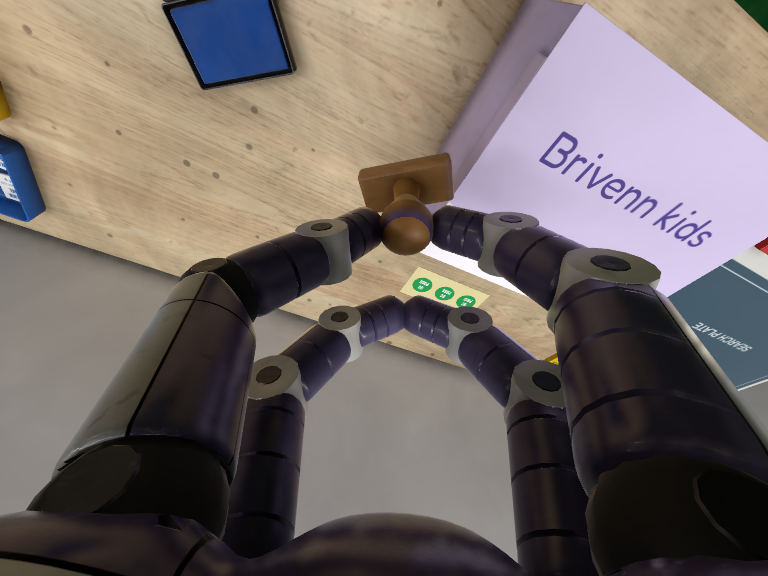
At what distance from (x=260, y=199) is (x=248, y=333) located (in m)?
0.413

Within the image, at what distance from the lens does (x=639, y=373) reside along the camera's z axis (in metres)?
0.064

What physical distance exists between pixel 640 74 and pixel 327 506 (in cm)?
59.1

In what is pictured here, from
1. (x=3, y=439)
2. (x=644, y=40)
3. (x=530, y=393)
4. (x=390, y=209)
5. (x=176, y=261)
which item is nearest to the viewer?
(x=530, y=393)

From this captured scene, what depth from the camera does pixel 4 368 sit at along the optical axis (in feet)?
1.328

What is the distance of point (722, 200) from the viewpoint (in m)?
0.272

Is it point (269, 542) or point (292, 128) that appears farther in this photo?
point (292, 128)

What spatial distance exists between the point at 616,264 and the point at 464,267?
0.782ft

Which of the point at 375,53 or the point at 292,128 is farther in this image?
the point at 292,128

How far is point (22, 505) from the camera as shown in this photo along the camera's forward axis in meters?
0.341

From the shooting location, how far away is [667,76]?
21.2cm

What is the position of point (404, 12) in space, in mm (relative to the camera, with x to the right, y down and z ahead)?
(20, -268, 303)

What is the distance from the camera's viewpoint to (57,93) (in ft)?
1.221

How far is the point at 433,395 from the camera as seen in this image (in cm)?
67.3

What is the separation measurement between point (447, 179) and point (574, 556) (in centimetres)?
18.7

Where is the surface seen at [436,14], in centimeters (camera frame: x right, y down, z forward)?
(5.1, -26.6, 30.3)

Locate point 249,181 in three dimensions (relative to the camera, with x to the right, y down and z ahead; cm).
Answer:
(-18.9, -15.0, 43.9)

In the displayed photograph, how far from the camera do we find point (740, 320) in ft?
1.604

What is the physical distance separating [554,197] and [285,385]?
271 millimetres

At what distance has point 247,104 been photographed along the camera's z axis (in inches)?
14.53

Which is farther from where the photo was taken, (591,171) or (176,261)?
(176,261)

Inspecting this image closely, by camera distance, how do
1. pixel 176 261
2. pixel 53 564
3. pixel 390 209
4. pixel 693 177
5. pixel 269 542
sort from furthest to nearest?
pixel 176 261, pixel 693 177, pixel 390 209, pixel 269 542, pixel 53 564

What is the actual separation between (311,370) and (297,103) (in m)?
0.338
